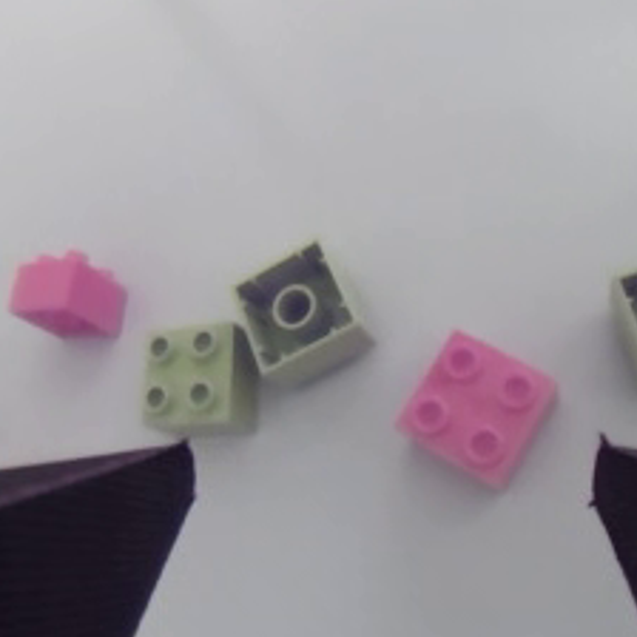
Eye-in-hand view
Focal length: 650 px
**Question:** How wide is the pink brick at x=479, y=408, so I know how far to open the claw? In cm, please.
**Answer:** The estimated width of the pink brick at x=479, y=408 is 3.2 centimetres.

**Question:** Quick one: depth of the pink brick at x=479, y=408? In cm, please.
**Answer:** The depth of the pink brick at x=479, y=408 is 16.2 centimetres.

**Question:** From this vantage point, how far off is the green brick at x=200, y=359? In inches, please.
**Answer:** The range from the camera to the green brick at x=200, y=359 is 7.4 inches.

